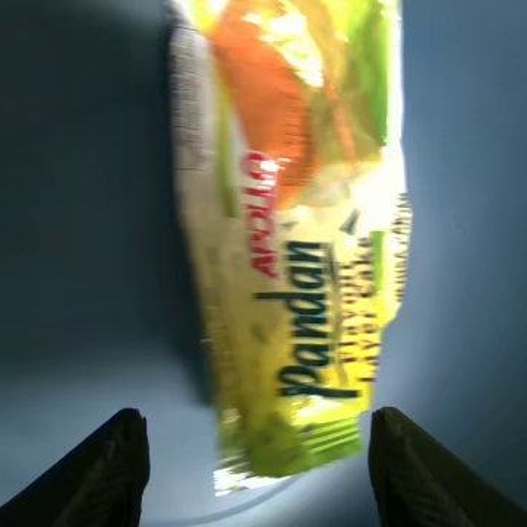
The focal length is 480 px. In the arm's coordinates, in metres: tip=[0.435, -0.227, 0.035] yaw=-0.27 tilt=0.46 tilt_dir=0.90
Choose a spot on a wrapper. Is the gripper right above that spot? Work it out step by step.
Wrapper: pixel (297, 212)
Where the gripper would land: (236, 406)
Gap right in the picture: about 0.015 m
Gap up in the picture: about 0.046 m
Picture right, in the arm's axes = (cos(yaw), sin(yaw)) = (cos(-0.27), sin(-0.27)) = (0.964, -0.267)
Picture up, in the arm's axes = (-sin(yaw), cos(yaw)) = (0.267, 0.964)
Move = gap right * picture right + gap up * picture up = 0.015 * (0.964, -0.267) + 0.046 * (0.267, 0.964) = (0.027, 0.040) m
New position = tip + move = (0.435, -0.227) + (0.027, 0.040) = (0.462, -0.187) m
Length of the move = sqrt(0.027^2 + 0.040^2) = 0.048 m
Lined up (within 0.02 m)? 0.048 >= 0.02, so no
